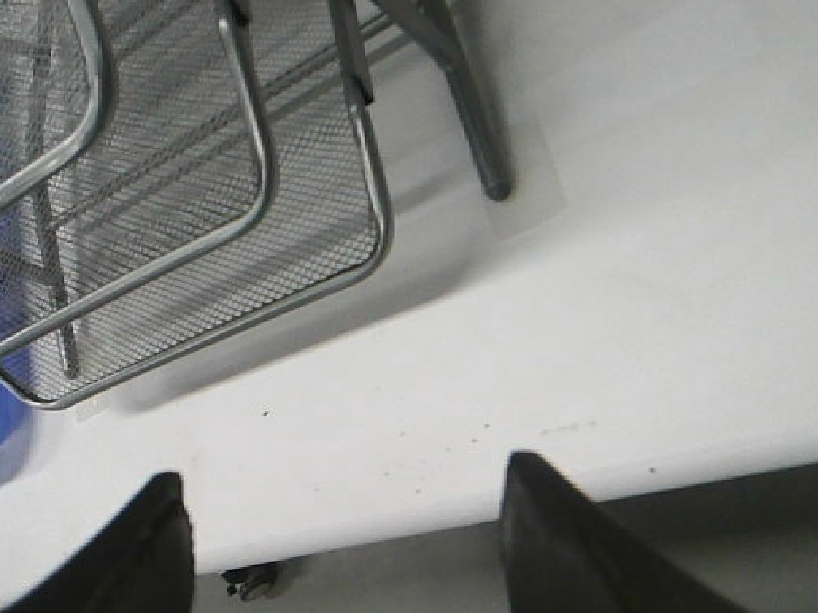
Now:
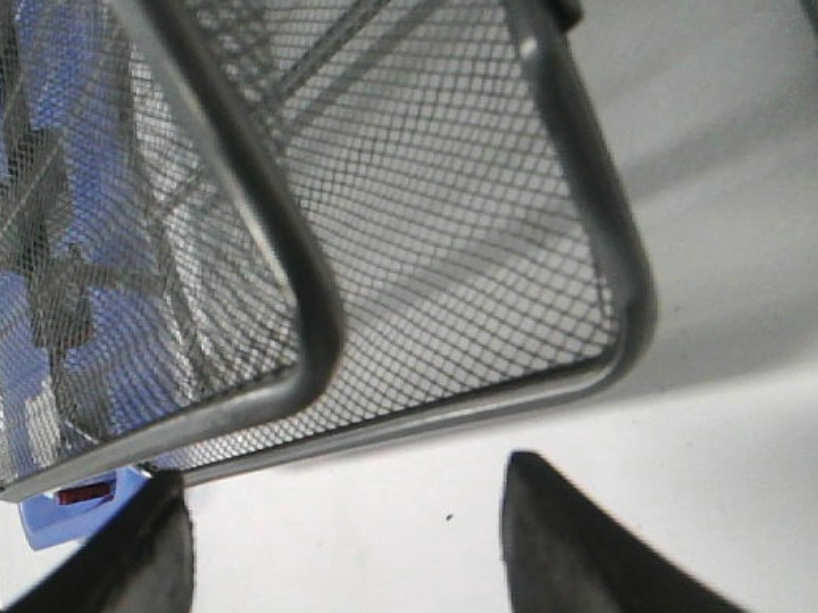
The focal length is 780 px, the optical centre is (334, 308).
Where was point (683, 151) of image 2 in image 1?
[413, 193]
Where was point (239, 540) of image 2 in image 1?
[82, 478]
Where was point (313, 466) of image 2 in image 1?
[162, 405]
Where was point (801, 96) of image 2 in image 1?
[463, 169]
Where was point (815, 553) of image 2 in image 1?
[456, 382]
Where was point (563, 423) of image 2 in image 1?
[342, 340]
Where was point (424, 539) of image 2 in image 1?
[245, 432]
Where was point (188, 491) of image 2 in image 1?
[34, 450]
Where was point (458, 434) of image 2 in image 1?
[277, 359]
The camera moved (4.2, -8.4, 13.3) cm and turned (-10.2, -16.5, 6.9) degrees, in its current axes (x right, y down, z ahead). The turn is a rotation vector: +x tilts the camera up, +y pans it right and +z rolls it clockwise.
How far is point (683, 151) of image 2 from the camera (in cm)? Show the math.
In image 1: (413, 193)
Lens distortion: small
With the camera's turn undone = (413, 193) rotated by (10.2, 16.5, -6.9) degrees = (637, 6)
Disparity in y = 6 - 151 = -145 px
Pixels from centre = 6 - 308 = -302 px
Depth = (focal length * move down - pixels from centre * move ahead) / disparity = (780 * (-8.4) - (-302) * 13.3) / (-145) = (-6552 - (-4016.6)) / (-145) = -2535.4 / (-145) = 17.5 cm
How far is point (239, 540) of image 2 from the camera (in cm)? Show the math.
In image 1: (82, 478)
Lens distortion: small
With the camera's turn undone = (82, 478) rotated by (10.2, 16.5, -6.9) degrees = (330, 345)
Disparity in y = 345 - 540 = -195 px
Pixels from centre = 345 - 308 = 37 px
Depth = (focal length * move down - pixels from centre * move ahead) / disparity = (780 * (-8.4) - 37 * 13.3) / (-195) = (-6552 - 492.1) / (-195) = -7044.1 / (-195) = 36.1 cm
